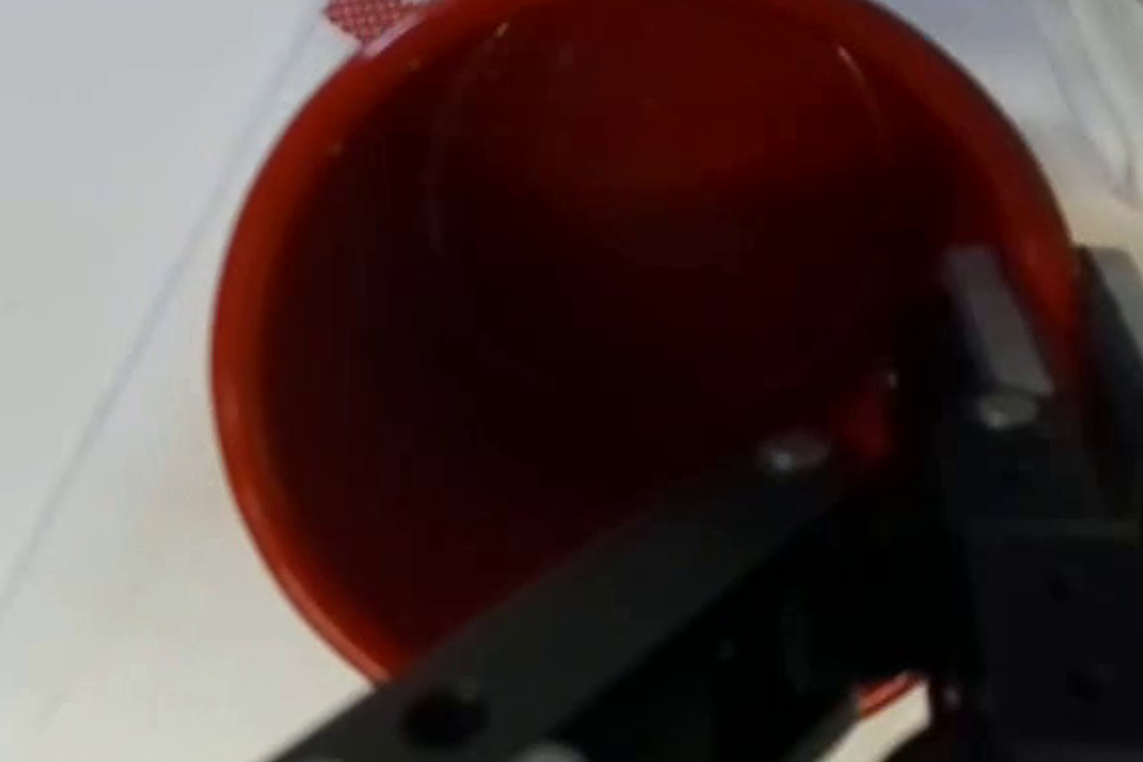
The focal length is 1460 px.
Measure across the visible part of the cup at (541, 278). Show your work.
Real span ~ 9.1 cm
Edges: (215, 425), (975, 85)
Span in the image = sqrt((975 - 215)**2 + (425 - 85)**2) = 833 px
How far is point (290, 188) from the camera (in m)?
0.157
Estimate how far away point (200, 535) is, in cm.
27.9
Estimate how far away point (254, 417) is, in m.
0.160
